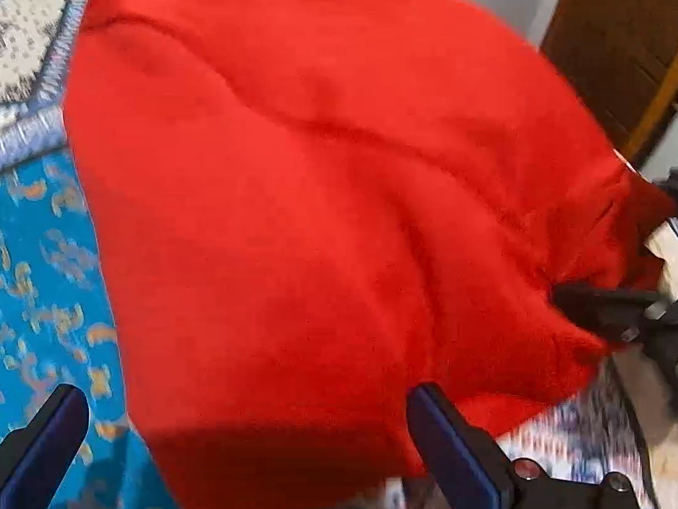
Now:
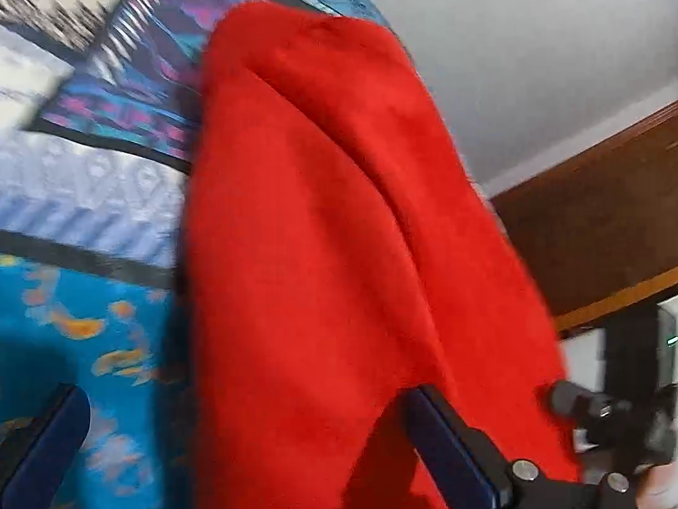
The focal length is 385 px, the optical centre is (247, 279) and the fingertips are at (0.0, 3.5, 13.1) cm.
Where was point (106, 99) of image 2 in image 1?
[48, 108]
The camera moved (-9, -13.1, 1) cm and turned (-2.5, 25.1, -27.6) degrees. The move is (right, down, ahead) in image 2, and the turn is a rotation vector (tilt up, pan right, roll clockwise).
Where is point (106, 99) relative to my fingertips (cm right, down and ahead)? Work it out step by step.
In image 1: (48, 108)
Lens distortion: too large to triangulate
Depth by eye ≈ 14.3 cm
Right of the camera ≈ -6.0 cm
Down from the camera ≈ -7.7 cm
From the fingertips = (right, down, depth) − fingertips = (-6.0, -7.7, 14.3) − (0.0, 3.5, 13.1) = (-6.0, -11.2, 1.2) cm
Is that point where the fingertips would close? no
